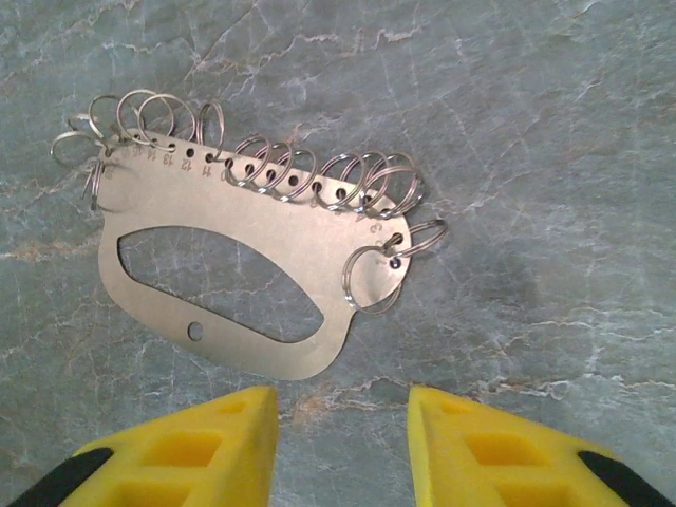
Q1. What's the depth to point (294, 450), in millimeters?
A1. 155 mm, roughly.

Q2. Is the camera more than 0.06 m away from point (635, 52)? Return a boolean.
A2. true

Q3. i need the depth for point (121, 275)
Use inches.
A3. Close to 7.3 in.

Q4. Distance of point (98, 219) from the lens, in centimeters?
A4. Its depth is about 19.1 cm.

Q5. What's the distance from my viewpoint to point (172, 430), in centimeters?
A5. The camera is 7.0 cm from point (172, 430).

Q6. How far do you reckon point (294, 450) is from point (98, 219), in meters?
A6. approx 0.136 m

